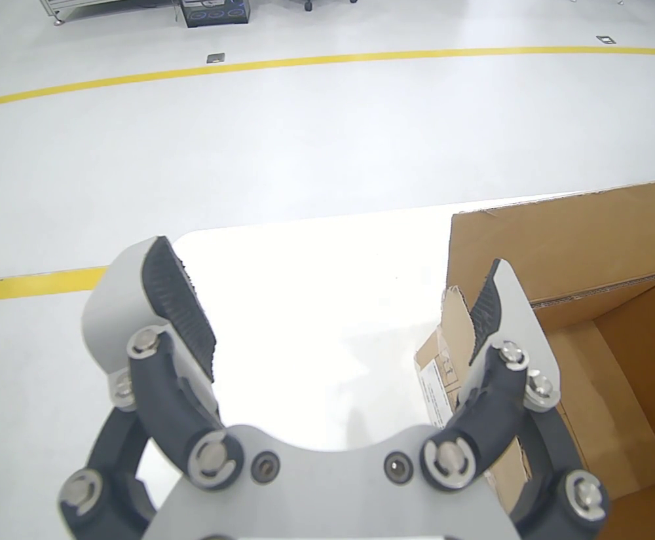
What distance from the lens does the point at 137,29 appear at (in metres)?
2.215

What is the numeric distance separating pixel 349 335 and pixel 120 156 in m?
1.683

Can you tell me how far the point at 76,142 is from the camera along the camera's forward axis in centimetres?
161.5

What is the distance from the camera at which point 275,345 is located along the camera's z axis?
47.8cm

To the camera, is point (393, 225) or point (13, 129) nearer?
point (393, 225)

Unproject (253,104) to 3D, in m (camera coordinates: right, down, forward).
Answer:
(-0.429, -0.950, 1.725)

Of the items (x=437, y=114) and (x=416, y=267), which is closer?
(x=416, y=267)

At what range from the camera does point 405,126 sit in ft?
5.301

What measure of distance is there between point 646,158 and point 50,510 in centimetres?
289.0

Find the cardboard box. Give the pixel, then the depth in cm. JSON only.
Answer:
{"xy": [583, 252], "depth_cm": 29.8}

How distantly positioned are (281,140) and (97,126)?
1.072m

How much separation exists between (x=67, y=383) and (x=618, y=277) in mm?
1439

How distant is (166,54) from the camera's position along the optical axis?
202.0 cm

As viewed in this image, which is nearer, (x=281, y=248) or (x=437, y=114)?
(x=281, y=248)

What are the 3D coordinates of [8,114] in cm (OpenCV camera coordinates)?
(-198.4, -95.0, 176.2)

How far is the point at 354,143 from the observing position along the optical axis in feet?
5.101

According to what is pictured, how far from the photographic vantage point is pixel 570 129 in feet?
5.219

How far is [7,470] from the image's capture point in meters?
0.914
